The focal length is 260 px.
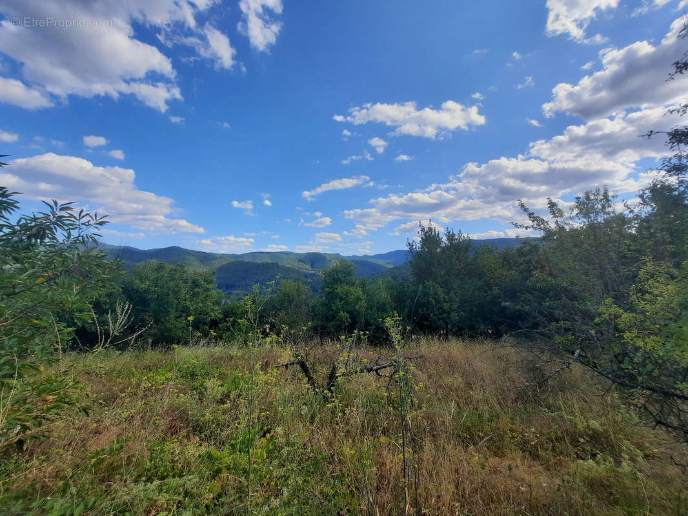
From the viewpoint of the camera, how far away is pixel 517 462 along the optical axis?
3002 millimetres

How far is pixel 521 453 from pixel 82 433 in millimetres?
5135

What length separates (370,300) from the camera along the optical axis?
16109 millimetres

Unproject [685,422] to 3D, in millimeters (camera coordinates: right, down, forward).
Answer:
(3323, 1597, 2480)

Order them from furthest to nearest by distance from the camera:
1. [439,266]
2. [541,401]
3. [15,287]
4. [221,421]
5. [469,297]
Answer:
[439,266] > [469,297] > [541,401] > [221,421] > [15,287]

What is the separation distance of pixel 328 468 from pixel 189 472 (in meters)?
1.33

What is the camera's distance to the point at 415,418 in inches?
152

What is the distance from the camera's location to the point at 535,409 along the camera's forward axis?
4.41 meters

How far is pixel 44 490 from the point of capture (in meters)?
1.96

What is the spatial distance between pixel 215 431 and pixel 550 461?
13.4ft

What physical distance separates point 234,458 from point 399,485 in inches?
60.9

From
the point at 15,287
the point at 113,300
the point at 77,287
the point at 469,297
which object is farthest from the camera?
the point at 113,300

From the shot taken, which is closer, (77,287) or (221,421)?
(77,287)

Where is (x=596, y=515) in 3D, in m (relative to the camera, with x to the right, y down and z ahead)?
(2.11, 2.16, 2.14)

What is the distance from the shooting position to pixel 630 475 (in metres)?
2.58

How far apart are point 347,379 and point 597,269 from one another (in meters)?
6.65

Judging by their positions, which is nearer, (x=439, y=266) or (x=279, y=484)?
(x=279, y=484)

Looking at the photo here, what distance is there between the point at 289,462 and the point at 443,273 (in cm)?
2250

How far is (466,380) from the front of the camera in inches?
219

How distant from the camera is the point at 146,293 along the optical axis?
812 inches

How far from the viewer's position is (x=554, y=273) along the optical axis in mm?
8578

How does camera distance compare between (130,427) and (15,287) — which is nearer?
(15,287)

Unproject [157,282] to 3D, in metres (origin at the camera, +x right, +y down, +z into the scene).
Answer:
(-15.20, 1.98, 20.83)
